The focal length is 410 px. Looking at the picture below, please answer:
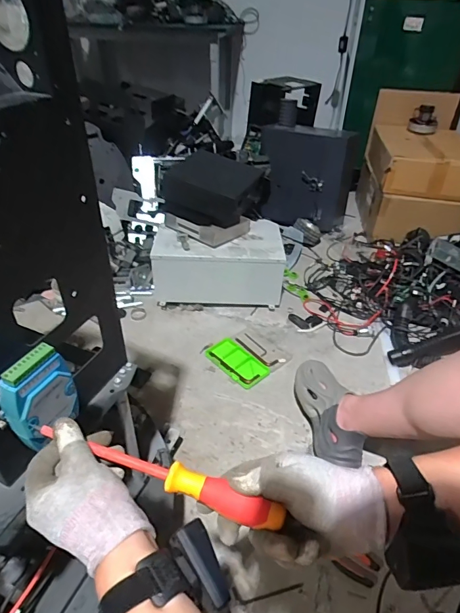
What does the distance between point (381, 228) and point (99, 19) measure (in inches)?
69.73

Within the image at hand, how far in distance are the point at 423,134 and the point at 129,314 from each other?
60.08 inches

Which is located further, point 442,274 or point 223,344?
point 442,274

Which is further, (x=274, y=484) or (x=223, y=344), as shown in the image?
(x=223, y=344)

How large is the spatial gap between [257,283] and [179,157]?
622mm

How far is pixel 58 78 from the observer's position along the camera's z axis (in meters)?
0.376

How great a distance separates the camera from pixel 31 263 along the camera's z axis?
40.7cm

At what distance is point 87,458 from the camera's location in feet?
1.195

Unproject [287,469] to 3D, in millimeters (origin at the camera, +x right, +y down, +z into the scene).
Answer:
(50, 142, 353)

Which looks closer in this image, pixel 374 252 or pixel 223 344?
pixel 223 344

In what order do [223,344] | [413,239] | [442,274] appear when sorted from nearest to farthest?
1. [223,344]
2. [442,274]
3. [413,239]

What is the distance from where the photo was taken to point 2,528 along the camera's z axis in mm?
434

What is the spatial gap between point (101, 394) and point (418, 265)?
1.226m

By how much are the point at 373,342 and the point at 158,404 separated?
2.257 ft

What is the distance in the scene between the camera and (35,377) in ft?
1.303

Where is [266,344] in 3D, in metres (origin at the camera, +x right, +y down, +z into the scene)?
(0.113, 0.118, 1.268)

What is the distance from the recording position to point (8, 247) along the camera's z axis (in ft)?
1.229

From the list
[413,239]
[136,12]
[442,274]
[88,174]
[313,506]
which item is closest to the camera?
[313,506]

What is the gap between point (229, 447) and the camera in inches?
38.95

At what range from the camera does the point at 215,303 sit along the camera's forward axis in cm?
139.5

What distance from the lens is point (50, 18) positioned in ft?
1.165

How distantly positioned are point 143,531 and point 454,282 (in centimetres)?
135.5

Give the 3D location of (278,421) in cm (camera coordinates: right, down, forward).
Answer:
(12.4, 29.4, 104.6)
